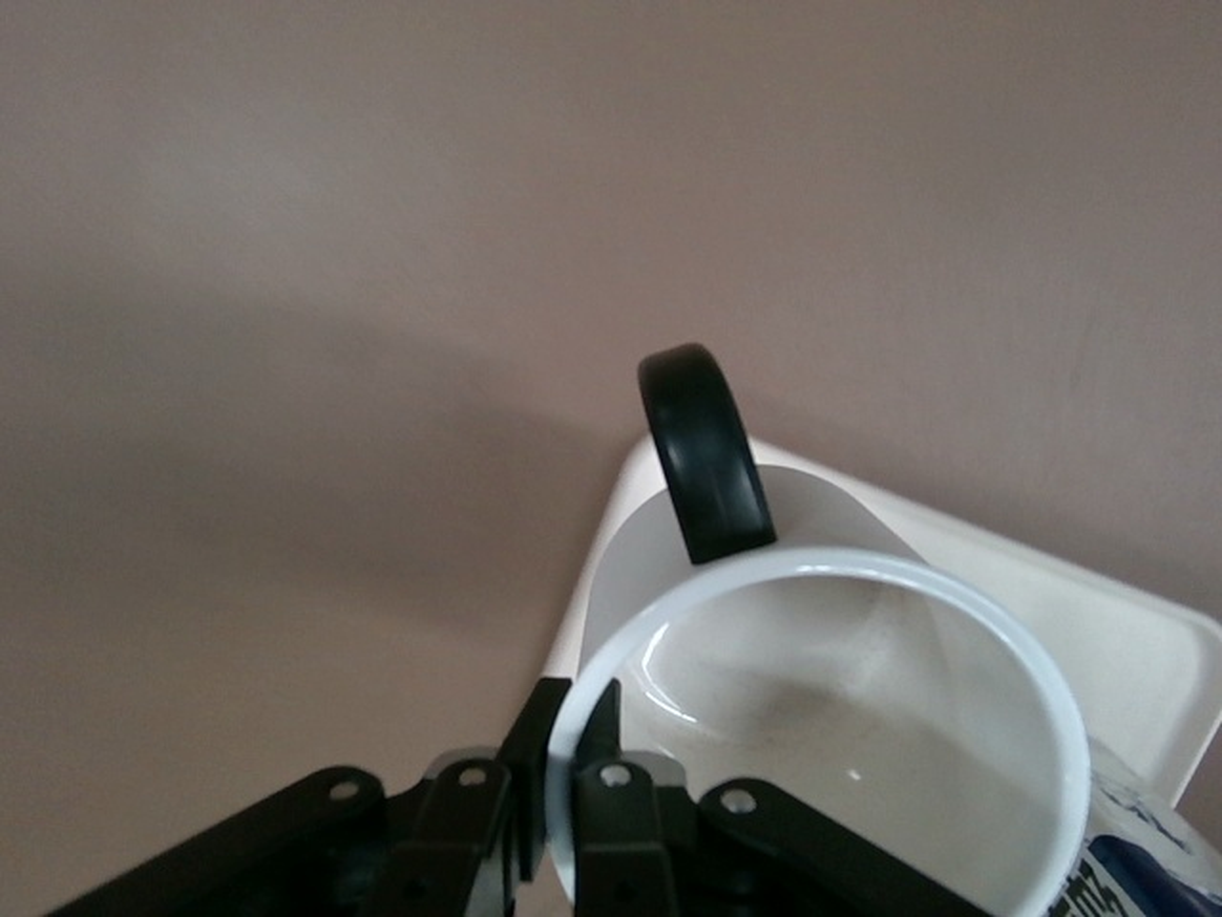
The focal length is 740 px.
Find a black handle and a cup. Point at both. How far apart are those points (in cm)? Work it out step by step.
Black handle: pixel (697, 430), depth ~ 12.2 cm
Cup: pixel (783, 644), depth ~ 19.7 cm
Difference across the image ~ 6.2 cm
Depth difference = 19.7 - 12.2 = 7.5 cm
Straight-line distance = sqrt(difference across the image**2 + depth difference**2) = sqrt(6.2**2 + 7.5**2) = 9.7 cm
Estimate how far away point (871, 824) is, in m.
0.16
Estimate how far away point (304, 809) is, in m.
0.11
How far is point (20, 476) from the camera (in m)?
0.35
